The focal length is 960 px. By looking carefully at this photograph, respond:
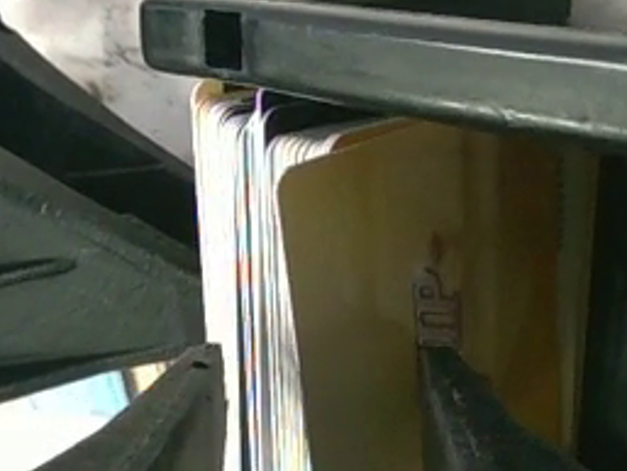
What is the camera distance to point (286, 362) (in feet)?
0.454

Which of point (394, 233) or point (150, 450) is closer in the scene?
point (150, 450)

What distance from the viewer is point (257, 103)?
0.134 m

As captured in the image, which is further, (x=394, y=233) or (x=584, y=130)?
(x=394, y=233)

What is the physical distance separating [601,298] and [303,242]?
7.1 cm

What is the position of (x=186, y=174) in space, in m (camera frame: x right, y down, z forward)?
(-0.028, -0.014, 0.215)

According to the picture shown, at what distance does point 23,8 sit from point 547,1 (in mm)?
187

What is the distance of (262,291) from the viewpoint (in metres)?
0.140

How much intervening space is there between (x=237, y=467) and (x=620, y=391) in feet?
0.237

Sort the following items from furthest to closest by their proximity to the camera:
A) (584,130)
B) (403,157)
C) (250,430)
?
(250,430) > (403,157) > (584,130)

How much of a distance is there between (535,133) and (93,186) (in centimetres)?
14.2

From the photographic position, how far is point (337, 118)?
5.20 inches

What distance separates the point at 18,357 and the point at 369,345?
84mm

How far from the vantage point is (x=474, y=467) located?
93 mm

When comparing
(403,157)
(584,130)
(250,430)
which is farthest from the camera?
(250,430)

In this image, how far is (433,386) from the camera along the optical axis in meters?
0.123

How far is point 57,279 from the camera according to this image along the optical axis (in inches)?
7.21

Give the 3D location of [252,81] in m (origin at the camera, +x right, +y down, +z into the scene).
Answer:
(-0.007, -0.019, 0.118)

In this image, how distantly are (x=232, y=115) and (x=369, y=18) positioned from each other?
38 millimetres

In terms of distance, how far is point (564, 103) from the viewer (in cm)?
8.9

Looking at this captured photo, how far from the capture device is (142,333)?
187 millimetres

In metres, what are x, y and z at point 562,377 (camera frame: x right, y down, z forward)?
(0.045, 0.026, 0.171)
